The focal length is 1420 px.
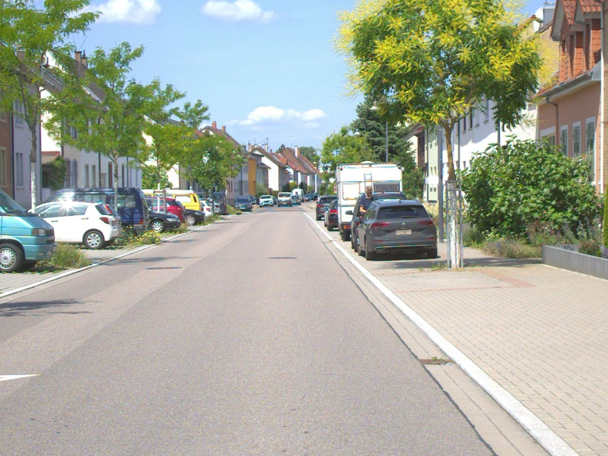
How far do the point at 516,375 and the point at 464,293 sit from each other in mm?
9845

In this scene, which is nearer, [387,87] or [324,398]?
[324,398]

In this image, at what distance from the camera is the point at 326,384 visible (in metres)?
11.8

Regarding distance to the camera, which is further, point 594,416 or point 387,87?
point 387,87

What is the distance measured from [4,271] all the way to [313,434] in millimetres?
22949

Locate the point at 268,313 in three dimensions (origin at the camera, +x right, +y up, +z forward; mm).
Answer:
(-482, -1144, 19039)

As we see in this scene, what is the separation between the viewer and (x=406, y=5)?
28.5m

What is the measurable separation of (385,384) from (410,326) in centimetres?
549

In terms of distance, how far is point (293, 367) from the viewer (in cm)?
1309

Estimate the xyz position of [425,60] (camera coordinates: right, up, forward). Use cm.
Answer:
(236, 323, 2741)

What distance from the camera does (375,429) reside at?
9.56 metres

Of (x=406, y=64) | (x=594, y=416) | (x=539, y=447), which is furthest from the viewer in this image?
(x=406, y=64)

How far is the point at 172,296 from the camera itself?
2262cm

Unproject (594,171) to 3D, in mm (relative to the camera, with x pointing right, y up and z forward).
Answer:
(8015, 1548, 39050)

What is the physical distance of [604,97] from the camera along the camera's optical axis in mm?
39387

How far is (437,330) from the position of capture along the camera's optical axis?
648 inches

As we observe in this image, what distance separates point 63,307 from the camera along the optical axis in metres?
21.1

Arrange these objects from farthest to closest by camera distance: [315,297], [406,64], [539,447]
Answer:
[406,64] → [315,297] → [539,447]

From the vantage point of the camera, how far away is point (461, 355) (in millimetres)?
13998

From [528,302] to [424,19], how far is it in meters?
9.61

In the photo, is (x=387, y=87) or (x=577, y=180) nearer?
(x=387, y=87)

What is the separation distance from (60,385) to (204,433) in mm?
2920

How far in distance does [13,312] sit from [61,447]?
12024 millimetres
